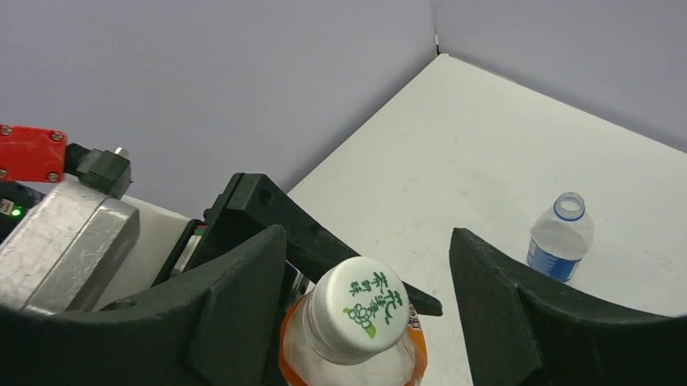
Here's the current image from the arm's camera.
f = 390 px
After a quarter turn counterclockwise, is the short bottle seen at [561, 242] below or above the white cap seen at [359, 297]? above
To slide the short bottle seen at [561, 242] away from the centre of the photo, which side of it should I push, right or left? left
